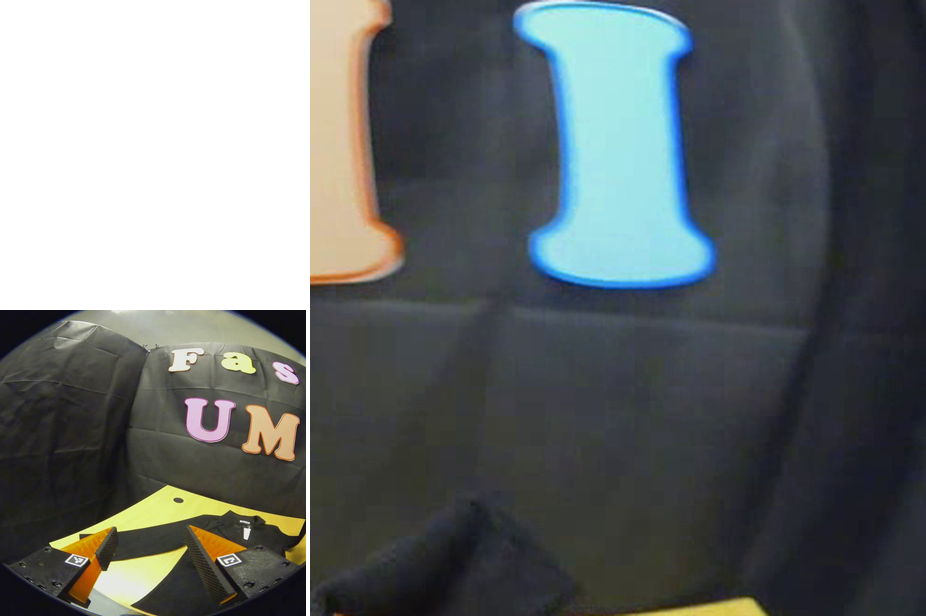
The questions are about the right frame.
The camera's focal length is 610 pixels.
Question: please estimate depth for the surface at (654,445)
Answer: About 54.6 cm from the camera.

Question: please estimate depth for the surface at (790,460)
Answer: About 61.6 cm from the camera.

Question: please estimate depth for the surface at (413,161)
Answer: About 45.9 cm from the camera.

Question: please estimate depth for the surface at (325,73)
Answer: About 42.4 cm from the camera.

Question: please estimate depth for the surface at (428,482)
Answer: About 47.6 cm from the camera.

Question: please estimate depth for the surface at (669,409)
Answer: About 54.8 cm from the camera.

